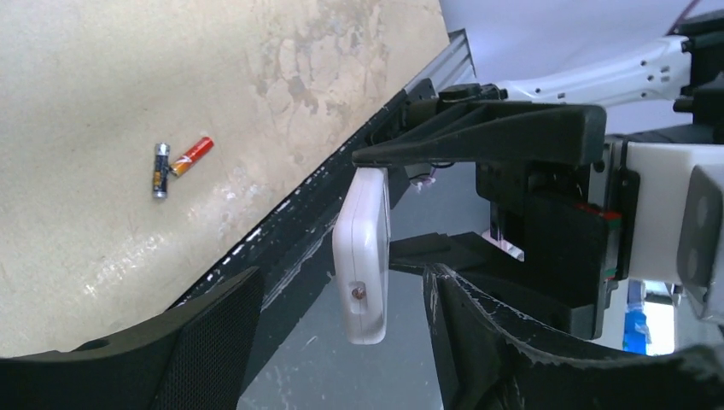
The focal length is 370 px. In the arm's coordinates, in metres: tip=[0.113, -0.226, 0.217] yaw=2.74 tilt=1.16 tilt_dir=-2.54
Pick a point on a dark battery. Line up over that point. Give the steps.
Dark battery: pixel (161, 147)
Going straight down, the gripper lands at: (347, 268)
Offset right in the image ≈ 0.007 m (as if seen from straight overhead; perspective puts the point's pixel left of the landing spot)
Offset up in the image ≈ 0.076 m
Image right, in the arm's axes = (cos(yaw), sin(yaw)) = (cos(2.74), sin(2.74)) = (-0.920, 0.391)
Image up, in the arm's axes = (-sin(yaw), cos(yaw)) = (-0.391, -0.920)
Move = offset right · image right + offset up · image up = 0.007 · (-0.920, 0.391) + 0.076 · (-0.391, -0.920) = (-0.036, -0.067) m
New position = tip + move = (0.113, -0.226) + (-0.036, -0.067) = (0.077, -0.293) m
Length of the move = √((-0.036)² + (-0.067)²) = 0.076 m
Lined up already (within 0.02 m)? 0.076 ≥ 0.02, so no
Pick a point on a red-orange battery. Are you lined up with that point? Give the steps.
Red-orange battery: pixel (189, 158)
Going straight down, the gripper lands at: (347, 268)
Offset right in the image ≈ 0.029 m (as if seen from straight overhead; perspective puts the point's pixel left of the landing spot)
Offset up in the image ≈ 0.070 m
Image right, in the arm's axes = (cos(yaw), sin(yaw)) = (cos(2.74), sin(2.74)) = (-0.920, 0.391)
Image up, in the arm's axes = (-sin(yaw), cos(yaw)) = (-0.391, -0.920)
Move = offset right · image right + offset up · image up = 0.029 · (-0.920, 0.391) + 0.070 · (-0.391, -0.920) = (-0.054, -0.053) m
New position = tip + move = (0.113, -0.226) + (-0.054, -0.053) = (0.059, -0.279) m
Length of the move = √((-0.054)² + (-0.053)²) = 0.076 m
Lined up (within 0.02 m)? 0.076 ≥ 0.02, so no
